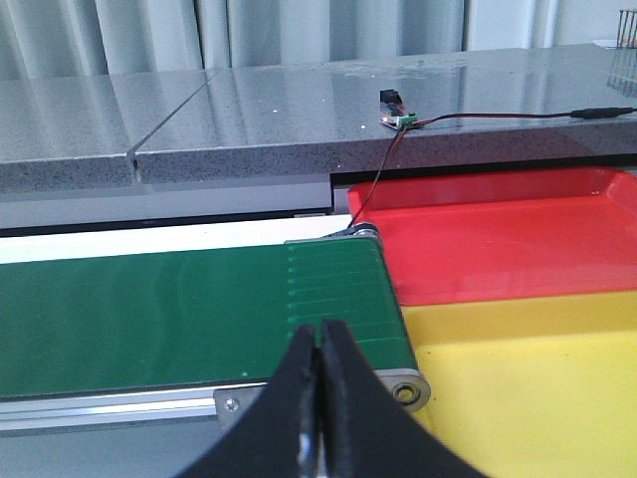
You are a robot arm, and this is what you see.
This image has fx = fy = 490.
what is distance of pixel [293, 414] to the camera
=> Approx. 75 mm.
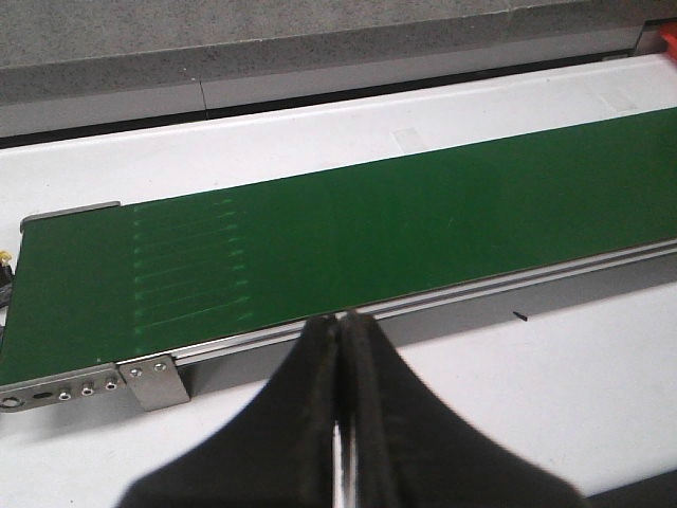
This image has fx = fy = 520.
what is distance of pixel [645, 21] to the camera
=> Approx. 686 mm.
